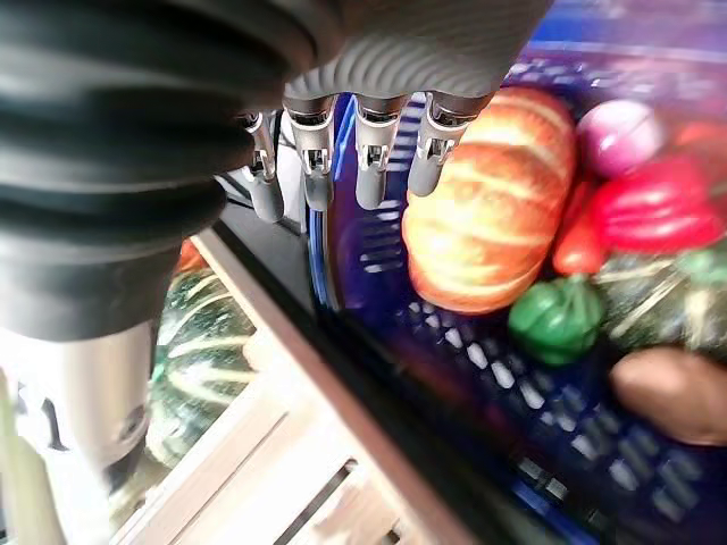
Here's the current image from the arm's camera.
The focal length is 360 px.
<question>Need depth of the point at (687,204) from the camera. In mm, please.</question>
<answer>That's 252 millimetres.</answer>
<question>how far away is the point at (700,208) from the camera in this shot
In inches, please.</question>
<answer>Its depth is about 9.8 inches.</answer>
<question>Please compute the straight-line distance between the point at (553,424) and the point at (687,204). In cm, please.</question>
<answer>~19.5 centimetres</answer>
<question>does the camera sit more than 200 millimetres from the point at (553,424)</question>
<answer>Yes.</answer>
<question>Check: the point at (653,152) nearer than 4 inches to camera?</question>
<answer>No.</answer>
